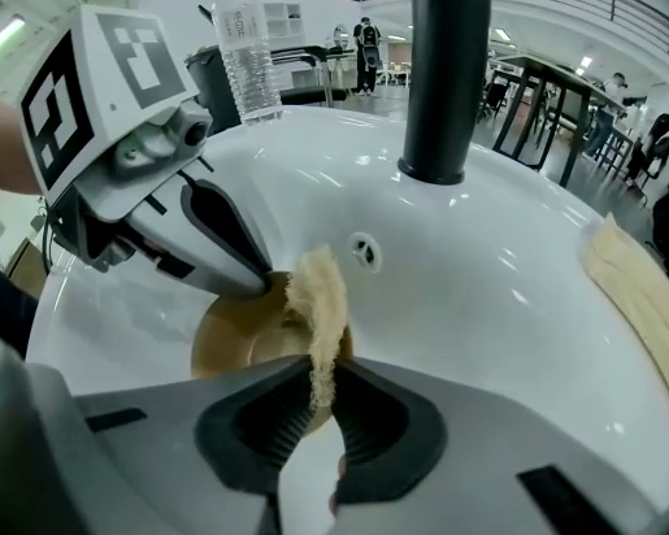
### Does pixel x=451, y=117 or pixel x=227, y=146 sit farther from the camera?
pixel x=227, y=146

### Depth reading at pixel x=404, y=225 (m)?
~0.101 m

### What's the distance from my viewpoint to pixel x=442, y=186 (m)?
~0.102 m

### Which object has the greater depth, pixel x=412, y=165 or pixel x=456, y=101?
pixel x=412, y=165

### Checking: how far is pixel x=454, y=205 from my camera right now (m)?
~0.094 m

